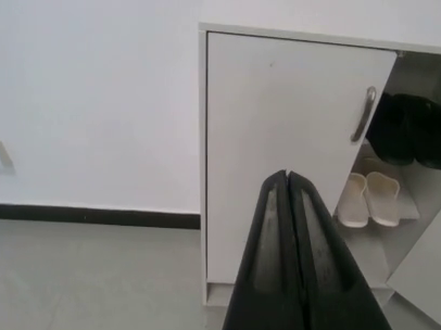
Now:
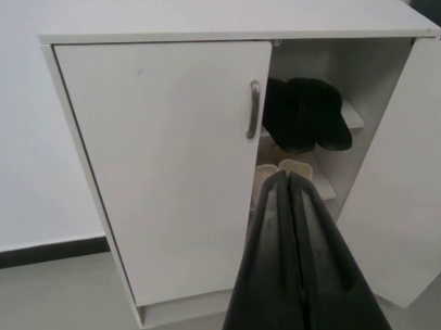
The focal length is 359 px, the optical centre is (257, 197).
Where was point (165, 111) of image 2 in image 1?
[284, 104]
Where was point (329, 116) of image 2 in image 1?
[431, 135]
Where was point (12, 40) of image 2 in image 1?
[155, 27]
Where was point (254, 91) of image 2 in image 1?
[369, 98]
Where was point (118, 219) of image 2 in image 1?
[214, 201]
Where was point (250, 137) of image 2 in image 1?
[354, 140]
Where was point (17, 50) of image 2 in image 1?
[157, 36]
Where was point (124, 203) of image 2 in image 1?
[225, 183]
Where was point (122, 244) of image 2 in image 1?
[212, 221]
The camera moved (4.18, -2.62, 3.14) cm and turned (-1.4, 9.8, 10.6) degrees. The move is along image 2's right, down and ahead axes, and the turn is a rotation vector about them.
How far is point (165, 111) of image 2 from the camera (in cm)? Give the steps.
In image 1: (284, 104)
Lens distortion: small
Corrected for the turn = (284, 104) rotated by (1.4, -9.8, -10.6) degrees = (204, 96)
Disparity in x = 204 − 165 = 39 px
Pixels from centre = 204 − 257 = -53 px
Depth = (focal length × move right − pixels from centre × move ahead) / disparity = (359 × 4.18 − (-53) × 3.14) / 39 = (1500.62 − (-166.42)) / 39 = 1667.04 / 39 = 42.7 cm
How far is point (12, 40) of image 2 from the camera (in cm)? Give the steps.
In image 1: (155, 27)
Lens distortion: small
Corrected for the turn = (155, 27) rotated by (1.4, -9.8, -10.6) degrees = (49, 32)
Disparity in x = 49 − 12 = 37 px
Pixels from centre = 49 − 257 = -208 px
Depth = (focal length × move right − pixels from centre × move ahead) / disparity = (359 × 4.18 − (-208) × 3.14) / 37 = (1500.62 − (-653.12)) / 37 = 2153.74 / 37 = 58.2 cm
